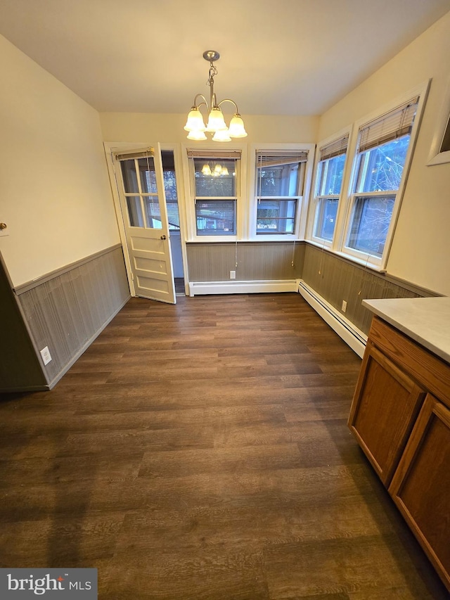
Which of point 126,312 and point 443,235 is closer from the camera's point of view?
point 443,235

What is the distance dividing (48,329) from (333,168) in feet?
11.4

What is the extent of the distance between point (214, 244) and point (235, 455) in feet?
8.98

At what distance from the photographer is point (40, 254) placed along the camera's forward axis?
1.82 meters

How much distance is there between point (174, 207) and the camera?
14.2 ft

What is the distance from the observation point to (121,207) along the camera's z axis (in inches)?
124

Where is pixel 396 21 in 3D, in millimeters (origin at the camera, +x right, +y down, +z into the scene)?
(1050, -1707, 1412)

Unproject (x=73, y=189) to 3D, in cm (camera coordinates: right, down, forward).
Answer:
(-149, -108, 226)

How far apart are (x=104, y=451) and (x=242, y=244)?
2.90 metres

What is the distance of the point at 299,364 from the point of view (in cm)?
209

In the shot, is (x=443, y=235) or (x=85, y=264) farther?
(x=85, y=264)

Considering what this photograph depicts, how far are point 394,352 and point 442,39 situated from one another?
1941mm

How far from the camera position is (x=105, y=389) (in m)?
1.86

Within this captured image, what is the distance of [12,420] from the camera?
62.9 inches

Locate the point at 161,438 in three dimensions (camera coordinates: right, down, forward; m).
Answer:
(-0.40, 0.88, 1.46)

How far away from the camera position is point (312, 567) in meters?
0.94

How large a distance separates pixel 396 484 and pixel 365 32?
2.61 metres

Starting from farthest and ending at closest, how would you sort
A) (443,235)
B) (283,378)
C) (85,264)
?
(85,264)
(283,378)
(443,235)

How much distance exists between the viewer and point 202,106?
2676 millimetres

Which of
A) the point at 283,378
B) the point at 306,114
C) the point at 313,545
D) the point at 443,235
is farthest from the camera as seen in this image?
the point at 306,114

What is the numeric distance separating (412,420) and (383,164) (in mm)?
2086

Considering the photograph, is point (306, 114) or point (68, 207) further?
point (306, 114)

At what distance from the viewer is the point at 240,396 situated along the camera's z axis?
69.6 inches
